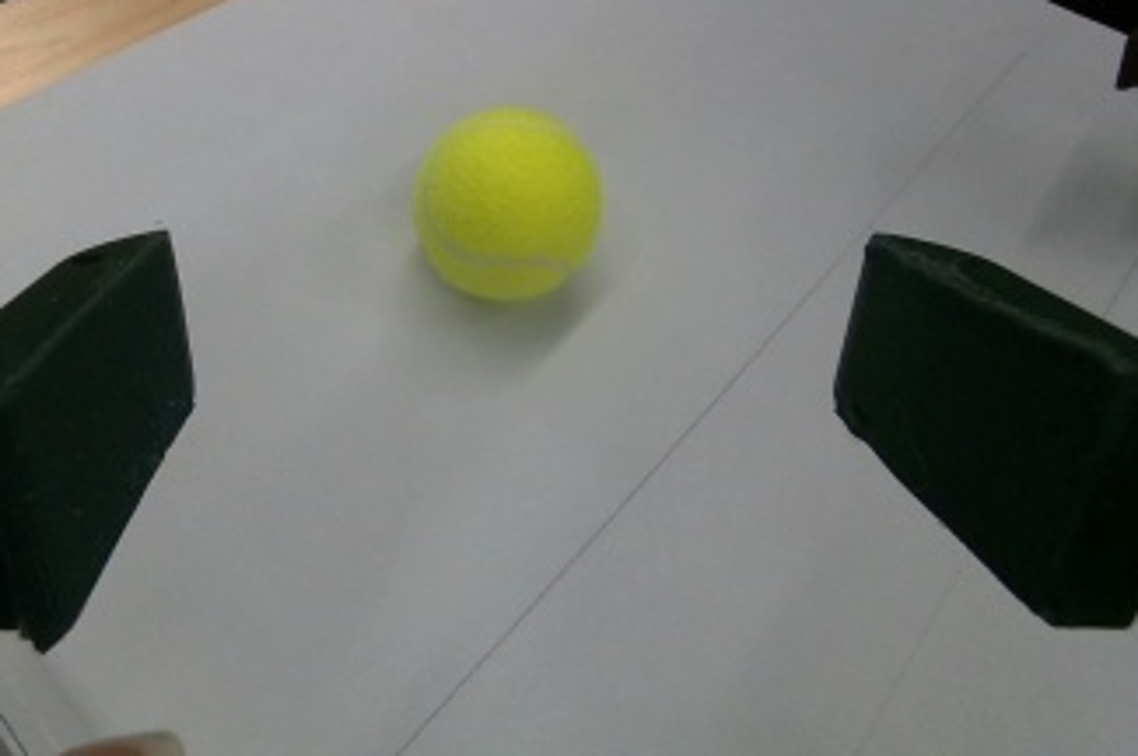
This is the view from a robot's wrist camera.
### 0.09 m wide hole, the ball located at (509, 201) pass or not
Yes.

